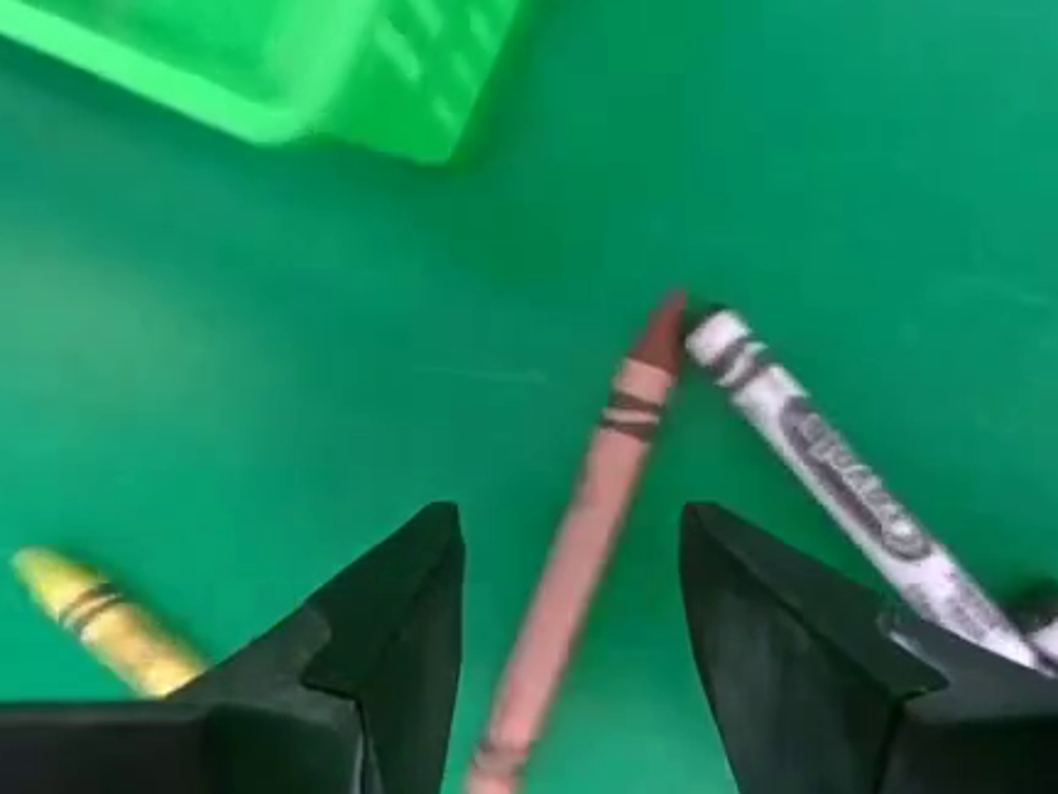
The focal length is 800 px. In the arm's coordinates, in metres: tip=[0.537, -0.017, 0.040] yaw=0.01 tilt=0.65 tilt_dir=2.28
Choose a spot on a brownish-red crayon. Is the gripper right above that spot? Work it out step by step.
Brownish-red crayon: at (549, 631)
Where the gripper would land: (618, 538)
Error right in the image ~ -0.012 m
Error up in the image ~ -0.016 m
Image right, in the arm's axes = (cos(yaw), sin(yaw)) = (cos(0.01), sin(0.01)) = (1.000, 0.010)
Image up, in the arm's axes = (-sin(yaw), cos(yaw)) = (-0.010, 1.000)
Move = error right * image right + error up * image up = -0.012 * (1.000, 0.010) + (-0.016) * (-0.010, 1.000) = (-0.012, -0.016) m
Goal = tip + move = (0.537, -0.017) + (-0.012, -0.016) = (0.525, -0.033) m
Length of the move = sqrt((-0.012)**2 + (-0.016)**2) = 0.02000 m
Lined up (within 0.02 m)? 0.02000 >= 0.02, so no
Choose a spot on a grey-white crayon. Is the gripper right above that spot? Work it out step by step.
Grey-white crayon: at (821, 457)
Where the gripper would land: (618, 538)
Error right in the image ~ 0.031 m
Error up in the image ~ 0.012 m
Image right, in the arm's axes = (cos(yaw), sin(yaw)) = (cos(0.01), sin(0.01)) = (1.000, 0.010)
Image up, in the arm's axes = (-sin(yaw), cos(yaw)) = (-0.010, 1.000)
Move = error right * image right + error up * image up = 0.031 * (1.000, 0.010) + 0.012 * (-0.010, 1.000) = (0.031, 0.012) m
Goal = tip + move = (0.537, -0.017) + (0.031, 0.012) = (0.568, -0.005) m
Length of the move = sqrt(0.031**2 + 0.012**2) = 0.033 m
Lined up (within 0.02 m)? 0.033 >= 0.02, so no
